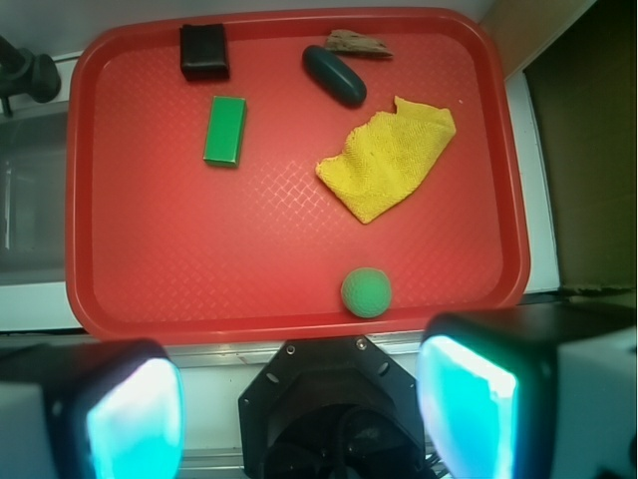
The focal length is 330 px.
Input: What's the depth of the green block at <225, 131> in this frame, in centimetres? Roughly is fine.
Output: 28 cm
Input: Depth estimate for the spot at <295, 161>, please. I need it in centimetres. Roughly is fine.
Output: 29 cm
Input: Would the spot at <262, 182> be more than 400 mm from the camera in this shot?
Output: no
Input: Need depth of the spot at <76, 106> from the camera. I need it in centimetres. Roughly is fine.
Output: 28 cm
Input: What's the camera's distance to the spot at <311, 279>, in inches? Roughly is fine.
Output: 11 in
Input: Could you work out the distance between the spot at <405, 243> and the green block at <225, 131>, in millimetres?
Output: 183 mm
